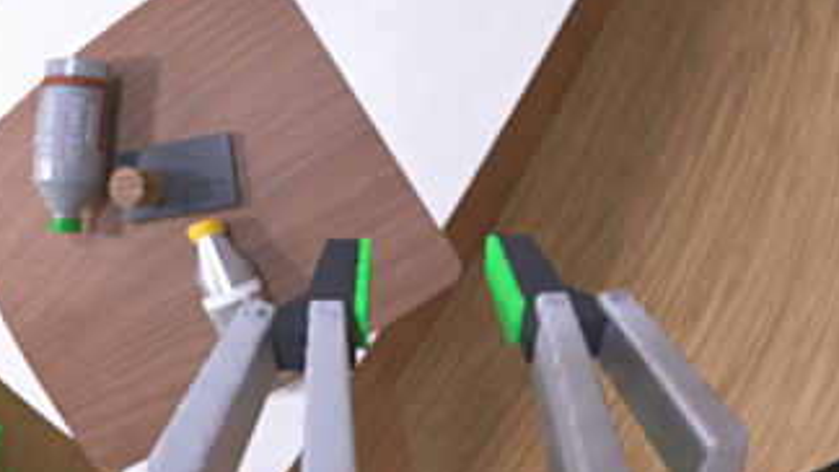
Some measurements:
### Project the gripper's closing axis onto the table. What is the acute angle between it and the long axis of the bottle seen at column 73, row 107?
about 86 degrees

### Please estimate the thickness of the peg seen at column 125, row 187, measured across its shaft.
about 3 centimetres

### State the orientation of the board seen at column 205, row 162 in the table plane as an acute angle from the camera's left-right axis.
about 9 degrees

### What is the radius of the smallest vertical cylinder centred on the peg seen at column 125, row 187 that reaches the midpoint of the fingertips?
about 21 centimetres

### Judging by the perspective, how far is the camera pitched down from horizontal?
about 81 degrees

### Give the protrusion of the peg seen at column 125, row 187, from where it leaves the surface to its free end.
about 4 centimetres

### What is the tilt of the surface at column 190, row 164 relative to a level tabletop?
about 0 degrees

